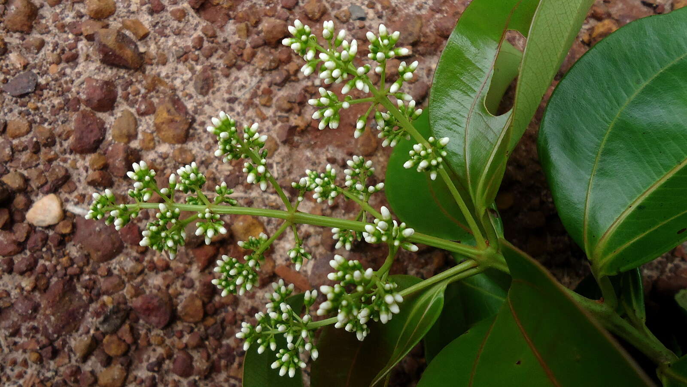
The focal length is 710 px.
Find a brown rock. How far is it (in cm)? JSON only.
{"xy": [98, 239], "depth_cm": 25.6}
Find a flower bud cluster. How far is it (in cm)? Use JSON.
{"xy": [282, 326], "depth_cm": 20.1}
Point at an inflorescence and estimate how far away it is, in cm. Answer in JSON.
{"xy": [248, 146], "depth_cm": 19.8}
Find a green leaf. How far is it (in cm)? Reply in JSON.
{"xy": [533, 341], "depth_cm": 17.3}
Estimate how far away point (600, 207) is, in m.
0.208
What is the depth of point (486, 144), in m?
0.209
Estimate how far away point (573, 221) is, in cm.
21.2
